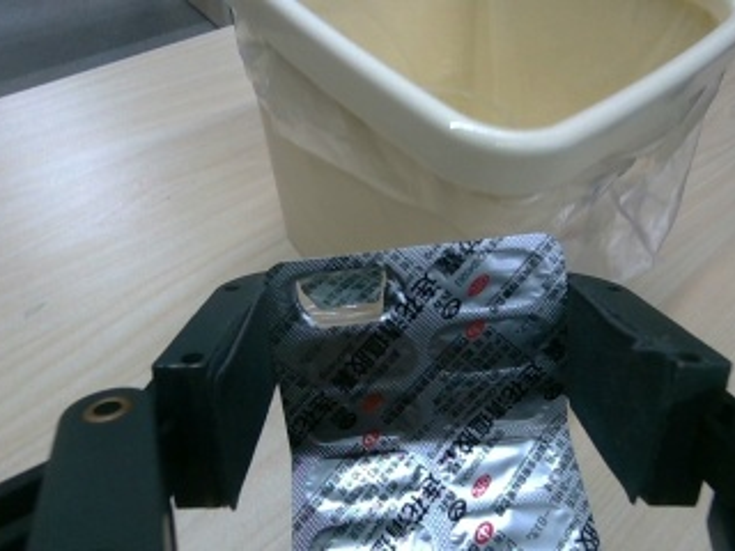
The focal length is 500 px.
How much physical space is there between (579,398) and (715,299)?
0.823ft

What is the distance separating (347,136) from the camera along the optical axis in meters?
0.166

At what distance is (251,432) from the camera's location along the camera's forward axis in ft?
0.273

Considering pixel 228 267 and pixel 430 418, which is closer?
pixel 430 418

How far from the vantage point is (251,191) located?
320mm

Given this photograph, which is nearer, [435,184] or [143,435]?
[143,435]

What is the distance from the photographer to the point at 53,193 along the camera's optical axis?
313 mm

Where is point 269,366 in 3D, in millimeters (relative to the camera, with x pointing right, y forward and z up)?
(-18, 94, -17)

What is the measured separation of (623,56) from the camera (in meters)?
0.227

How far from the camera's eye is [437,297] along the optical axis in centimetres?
9.4

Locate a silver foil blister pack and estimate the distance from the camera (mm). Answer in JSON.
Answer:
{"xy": [435, 402], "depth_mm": 96}

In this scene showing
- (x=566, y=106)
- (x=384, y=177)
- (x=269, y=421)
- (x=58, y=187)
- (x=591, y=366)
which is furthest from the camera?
(x=58, y=187)

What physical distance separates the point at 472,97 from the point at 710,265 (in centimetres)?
18.0

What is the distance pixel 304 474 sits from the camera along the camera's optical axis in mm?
94

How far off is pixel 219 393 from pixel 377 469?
0.038 metres

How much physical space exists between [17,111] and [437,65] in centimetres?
30.1

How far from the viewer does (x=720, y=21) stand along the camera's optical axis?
18.4cm

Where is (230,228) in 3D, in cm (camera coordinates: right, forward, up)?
(-8.2, 30.1, 2.8)
